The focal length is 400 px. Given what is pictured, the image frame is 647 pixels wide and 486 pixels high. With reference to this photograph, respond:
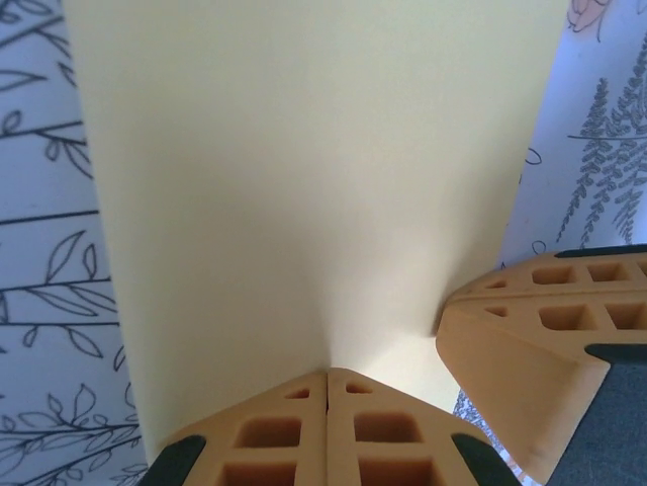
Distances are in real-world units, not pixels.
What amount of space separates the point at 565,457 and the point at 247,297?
0.242ft

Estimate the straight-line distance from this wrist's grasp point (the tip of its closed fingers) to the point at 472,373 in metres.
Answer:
0.04

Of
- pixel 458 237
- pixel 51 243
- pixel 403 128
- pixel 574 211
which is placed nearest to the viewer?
pixel 51 243

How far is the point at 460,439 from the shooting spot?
6.1 centimetres

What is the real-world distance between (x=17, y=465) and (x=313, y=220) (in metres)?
0.06

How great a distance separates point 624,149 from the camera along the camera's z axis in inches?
4.96

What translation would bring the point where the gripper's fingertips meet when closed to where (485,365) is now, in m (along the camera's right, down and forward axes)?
(0.037, -0.006, 0.000)

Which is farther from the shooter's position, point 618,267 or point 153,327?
point 618,267

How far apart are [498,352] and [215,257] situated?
0.07 metres

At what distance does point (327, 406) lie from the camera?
7.4 centimetres

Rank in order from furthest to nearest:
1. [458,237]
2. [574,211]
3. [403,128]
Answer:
[574,211], [458,237], [403,128]

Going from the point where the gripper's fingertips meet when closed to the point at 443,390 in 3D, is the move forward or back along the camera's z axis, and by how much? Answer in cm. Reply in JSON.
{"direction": "forward", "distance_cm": 3.4}

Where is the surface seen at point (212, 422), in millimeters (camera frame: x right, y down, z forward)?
(-18, 31, 69)

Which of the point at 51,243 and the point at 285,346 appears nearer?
the point at 51,243

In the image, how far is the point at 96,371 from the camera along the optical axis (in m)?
0.06

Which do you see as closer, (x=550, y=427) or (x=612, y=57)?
(x=550, y=427)

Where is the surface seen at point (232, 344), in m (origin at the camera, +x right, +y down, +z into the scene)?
(-0.016, 0.019, 0.073)

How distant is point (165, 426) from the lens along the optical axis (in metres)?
0.07

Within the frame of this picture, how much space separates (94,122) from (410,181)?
57 mm

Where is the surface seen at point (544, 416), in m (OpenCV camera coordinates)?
(0.046, 0.036, 0.081)

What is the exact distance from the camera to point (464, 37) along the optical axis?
0.239 feet

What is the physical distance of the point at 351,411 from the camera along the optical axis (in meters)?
0.07

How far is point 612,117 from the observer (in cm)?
11.4

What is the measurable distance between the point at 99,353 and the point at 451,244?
0.254 feet

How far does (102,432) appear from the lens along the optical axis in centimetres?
6.7

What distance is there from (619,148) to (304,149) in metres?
0.12

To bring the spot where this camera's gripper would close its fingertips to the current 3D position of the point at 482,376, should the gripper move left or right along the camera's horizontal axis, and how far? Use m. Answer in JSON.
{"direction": "right", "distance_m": 0.037}
